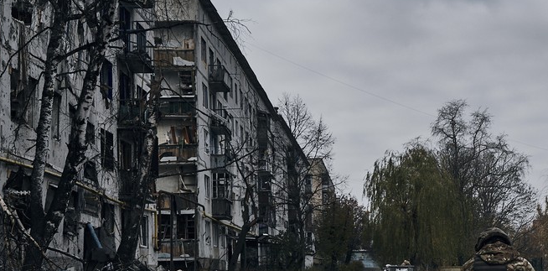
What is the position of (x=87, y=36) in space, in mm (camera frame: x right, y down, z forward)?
(-5900, -3138, 28544)

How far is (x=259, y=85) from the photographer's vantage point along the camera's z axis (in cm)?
6937

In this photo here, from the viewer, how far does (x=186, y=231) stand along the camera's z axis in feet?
150

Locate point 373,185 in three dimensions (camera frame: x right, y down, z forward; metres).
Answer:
(5.20, 2.63, 45.54)

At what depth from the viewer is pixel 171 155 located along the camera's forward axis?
46.3m

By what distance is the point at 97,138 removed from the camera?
2966cm

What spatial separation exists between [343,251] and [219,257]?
7969 mm

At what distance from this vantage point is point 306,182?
2032 inches

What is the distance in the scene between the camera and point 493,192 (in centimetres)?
5652

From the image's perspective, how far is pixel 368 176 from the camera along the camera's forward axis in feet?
151

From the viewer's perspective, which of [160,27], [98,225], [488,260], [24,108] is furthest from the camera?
[98,225]

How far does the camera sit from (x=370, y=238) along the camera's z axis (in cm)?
4568

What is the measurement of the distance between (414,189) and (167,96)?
13880mm

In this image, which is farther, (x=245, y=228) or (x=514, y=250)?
(x=245, y=228)

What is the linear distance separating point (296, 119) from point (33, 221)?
32.3m

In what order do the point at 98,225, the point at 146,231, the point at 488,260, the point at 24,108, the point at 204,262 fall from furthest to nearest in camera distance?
the point at 204,262 > the point at 146,231 > the point at 98,225 > the point at 24,108 > the point at 488,260

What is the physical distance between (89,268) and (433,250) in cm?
3340

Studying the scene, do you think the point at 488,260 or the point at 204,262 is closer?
the point at 488,260

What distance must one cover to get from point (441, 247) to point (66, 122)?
23002mm

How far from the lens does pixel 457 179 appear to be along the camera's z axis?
177ft

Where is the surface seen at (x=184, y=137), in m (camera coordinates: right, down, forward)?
(-4.69, 0.10, 47.08)

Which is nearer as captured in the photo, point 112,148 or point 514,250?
point 514,250

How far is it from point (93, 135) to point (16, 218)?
17.2m
